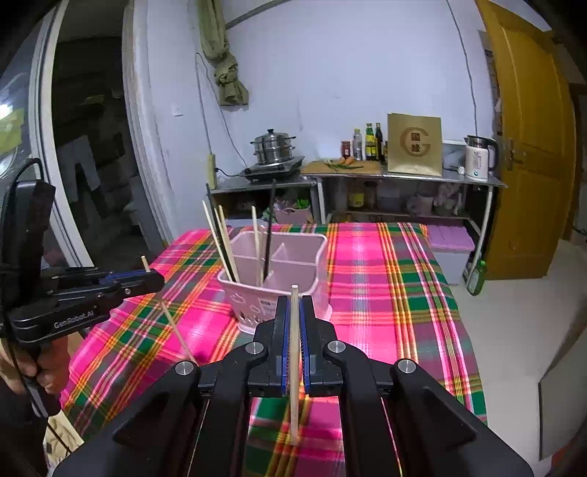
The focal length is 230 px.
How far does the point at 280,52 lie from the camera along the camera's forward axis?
1.185 meters

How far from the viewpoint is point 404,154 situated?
96.7 centimetres

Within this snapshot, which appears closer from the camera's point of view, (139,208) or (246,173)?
(246,173)

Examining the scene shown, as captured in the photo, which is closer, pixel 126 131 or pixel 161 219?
pixel 161 219

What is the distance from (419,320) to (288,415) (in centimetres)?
24.6

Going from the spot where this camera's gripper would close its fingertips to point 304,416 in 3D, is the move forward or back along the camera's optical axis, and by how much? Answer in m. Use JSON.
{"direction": "forward", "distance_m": 0.090}

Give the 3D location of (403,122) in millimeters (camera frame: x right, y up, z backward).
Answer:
(539, 601, -874)

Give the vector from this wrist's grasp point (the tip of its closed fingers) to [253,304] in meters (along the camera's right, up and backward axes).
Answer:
(-0.057, -0.047, -0.184)

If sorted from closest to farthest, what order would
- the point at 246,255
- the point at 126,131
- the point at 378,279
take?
the point at 246,255
the point at 378,279
the point at 126,131

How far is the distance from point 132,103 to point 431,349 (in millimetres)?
1620

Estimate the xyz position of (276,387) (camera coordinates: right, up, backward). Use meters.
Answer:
(-0.005, -0.047, -0.065)

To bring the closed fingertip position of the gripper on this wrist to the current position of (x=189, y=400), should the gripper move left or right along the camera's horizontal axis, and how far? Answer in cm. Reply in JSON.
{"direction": "left", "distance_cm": 3.4}

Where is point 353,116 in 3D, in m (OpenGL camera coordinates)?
(0.419, 0.881, -1.312)

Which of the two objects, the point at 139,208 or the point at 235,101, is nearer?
the point at 235,101

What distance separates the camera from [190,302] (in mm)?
442

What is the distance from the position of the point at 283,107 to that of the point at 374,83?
2.217 feet

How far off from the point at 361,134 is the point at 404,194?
0.497 m

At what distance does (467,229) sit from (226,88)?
1999mm

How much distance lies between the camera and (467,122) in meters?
1.018

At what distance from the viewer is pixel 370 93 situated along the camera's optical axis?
1.188m

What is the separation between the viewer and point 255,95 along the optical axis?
1.423 metres

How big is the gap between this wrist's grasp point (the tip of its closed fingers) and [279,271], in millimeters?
191

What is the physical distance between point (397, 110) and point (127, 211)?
9.390 ft

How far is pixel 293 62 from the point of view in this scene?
3.984 feet

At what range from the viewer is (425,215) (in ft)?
4.276

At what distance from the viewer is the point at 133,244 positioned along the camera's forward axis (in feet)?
8.097

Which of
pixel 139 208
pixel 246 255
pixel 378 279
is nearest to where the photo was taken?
pixel 246 255
